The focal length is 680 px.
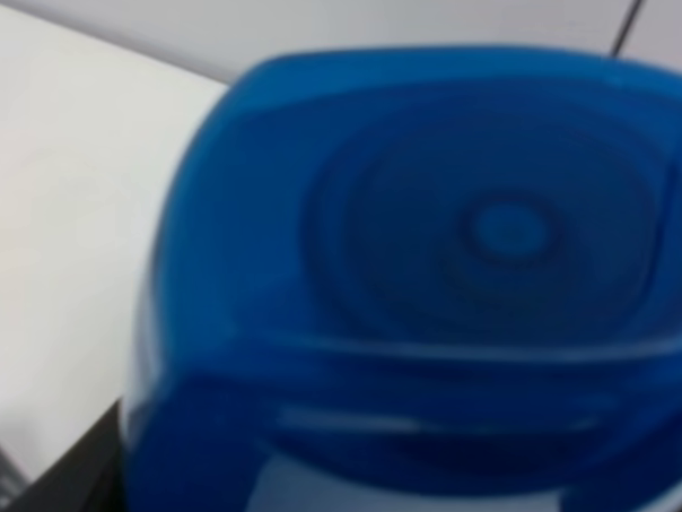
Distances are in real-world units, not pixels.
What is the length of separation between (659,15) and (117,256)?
280mm

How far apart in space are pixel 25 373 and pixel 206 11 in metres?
0.221

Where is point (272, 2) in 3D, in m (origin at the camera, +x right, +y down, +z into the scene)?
(-0.037, -0.136, 0.369)

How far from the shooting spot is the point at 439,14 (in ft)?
1.115

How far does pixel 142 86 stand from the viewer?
0.417m

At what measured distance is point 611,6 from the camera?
316mm

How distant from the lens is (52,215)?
1.169 feet

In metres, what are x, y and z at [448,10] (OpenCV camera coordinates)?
(0.053, -0.120, 0.338)

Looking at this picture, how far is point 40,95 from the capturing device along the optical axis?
0.410 meters

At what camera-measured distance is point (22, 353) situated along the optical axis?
1.009 feet

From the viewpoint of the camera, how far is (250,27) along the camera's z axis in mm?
388

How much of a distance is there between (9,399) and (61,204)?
0.111 metres

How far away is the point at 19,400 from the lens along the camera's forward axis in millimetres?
294

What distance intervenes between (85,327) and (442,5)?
229mm

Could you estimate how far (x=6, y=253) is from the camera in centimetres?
34.1

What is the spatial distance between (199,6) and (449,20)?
0.483 feet

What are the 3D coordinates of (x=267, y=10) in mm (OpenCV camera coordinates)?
(-40, -133, 374)

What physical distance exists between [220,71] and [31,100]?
112mm
